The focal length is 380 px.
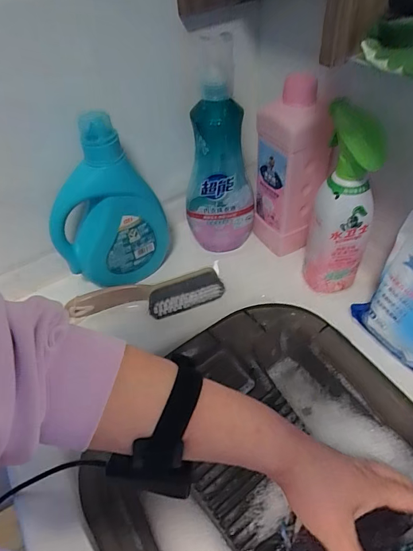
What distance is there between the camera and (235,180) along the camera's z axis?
0.528 m

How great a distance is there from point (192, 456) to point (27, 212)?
39.4cm

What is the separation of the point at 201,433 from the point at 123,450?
0.060 meters

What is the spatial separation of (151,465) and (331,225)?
329mm

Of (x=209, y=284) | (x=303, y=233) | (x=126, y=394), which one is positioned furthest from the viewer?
(x=303, y=233)

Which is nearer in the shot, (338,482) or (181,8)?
(338,482)

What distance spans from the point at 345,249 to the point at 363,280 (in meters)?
0.073

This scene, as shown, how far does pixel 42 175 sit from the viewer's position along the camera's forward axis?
0.486 metres

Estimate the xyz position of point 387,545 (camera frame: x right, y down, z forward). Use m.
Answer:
(0.156, 0.232, 0.328)

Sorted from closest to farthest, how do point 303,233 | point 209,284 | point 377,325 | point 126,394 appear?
1. point 126,394
2. point 377,325
3. point 209,284
4. point 303,233

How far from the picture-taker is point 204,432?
0.891 ft

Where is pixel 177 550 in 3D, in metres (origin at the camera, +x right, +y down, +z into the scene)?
(-0.030, 0.285, 0.396)

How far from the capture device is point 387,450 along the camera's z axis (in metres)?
0.408

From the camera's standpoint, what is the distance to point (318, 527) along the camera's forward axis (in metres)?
0.279

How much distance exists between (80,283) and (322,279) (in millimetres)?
353

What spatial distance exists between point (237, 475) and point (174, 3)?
53.3 cm

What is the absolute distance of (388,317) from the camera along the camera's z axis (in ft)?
1.462

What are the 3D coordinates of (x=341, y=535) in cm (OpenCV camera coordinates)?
(9.7, 18.7, 27.4)

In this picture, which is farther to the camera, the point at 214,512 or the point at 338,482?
the point at 214,512

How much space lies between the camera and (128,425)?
26.3 cm

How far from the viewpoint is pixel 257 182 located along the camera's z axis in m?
0.559

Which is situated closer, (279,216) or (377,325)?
(377,325)

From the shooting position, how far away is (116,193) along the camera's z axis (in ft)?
1.543
